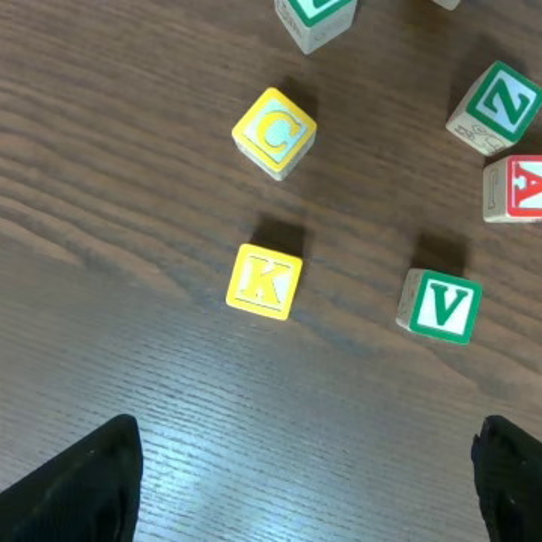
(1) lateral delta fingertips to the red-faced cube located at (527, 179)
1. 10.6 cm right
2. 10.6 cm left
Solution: 1
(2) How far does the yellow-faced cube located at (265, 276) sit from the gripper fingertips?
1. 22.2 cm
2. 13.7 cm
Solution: 2
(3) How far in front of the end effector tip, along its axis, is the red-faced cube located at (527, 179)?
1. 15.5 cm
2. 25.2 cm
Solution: 1
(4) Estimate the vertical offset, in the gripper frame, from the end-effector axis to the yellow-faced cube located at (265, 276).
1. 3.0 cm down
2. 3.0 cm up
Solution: 1
